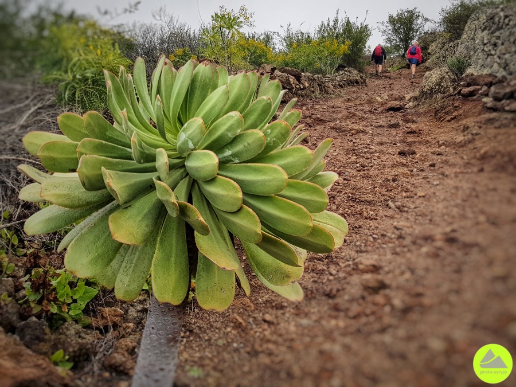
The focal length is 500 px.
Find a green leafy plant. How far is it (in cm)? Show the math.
Position in the image: (58, 294)
Edge pixels: (23, 278), (85, 306)
Apparent size = √((85 − 23)² + (306 − 278)²) = 68 px
Actual size ≈ 9.8 cm
Distance from the camera = focal length × actual size / apparent size = 500 × 9.8 / 68 = 72.1 cm
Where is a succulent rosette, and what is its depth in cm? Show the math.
Position in the image: (184, 183)
Edge pixels: (19, 167), (326, 196)
Apparent size = √((326 − 19)² + (196 − 167)²) = 308 px
Actual size ≈ 39.8 cm
Distance from the camera = focal length × actual size / apparent size = 500 × 39.8 / 308 = 64.6 cm
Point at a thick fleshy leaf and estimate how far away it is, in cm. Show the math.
Position in the image: (171, 263)
Edge pixels: (169, 302), (172, 218)
Apparent size = √((172 − 169)² + (302 − 218)²) = 84 px
Actual size ≈ 10.7 cm
Distance from the camera = focal length × actual size / apparent size = 500 × 10.7 / 84 = 63.7 cm
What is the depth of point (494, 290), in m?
0.350
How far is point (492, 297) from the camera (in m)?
0.349
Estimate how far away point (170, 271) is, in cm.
63.2
